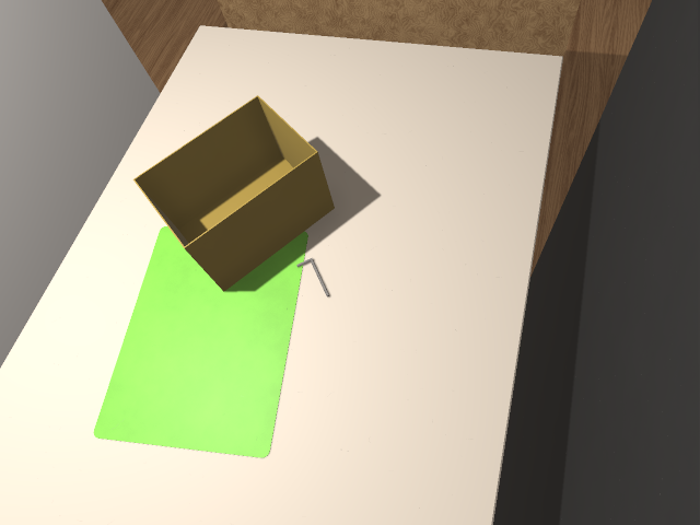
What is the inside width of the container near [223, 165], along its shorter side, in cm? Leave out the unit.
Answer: 13.9
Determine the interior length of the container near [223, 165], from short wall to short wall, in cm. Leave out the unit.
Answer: 20.3
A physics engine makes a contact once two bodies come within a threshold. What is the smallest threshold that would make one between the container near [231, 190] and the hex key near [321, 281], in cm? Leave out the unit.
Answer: 3.9
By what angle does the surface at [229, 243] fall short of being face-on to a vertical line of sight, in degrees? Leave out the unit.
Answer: 90
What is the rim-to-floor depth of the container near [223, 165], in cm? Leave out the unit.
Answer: 13.2
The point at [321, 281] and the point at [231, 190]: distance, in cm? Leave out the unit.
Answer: 22.7
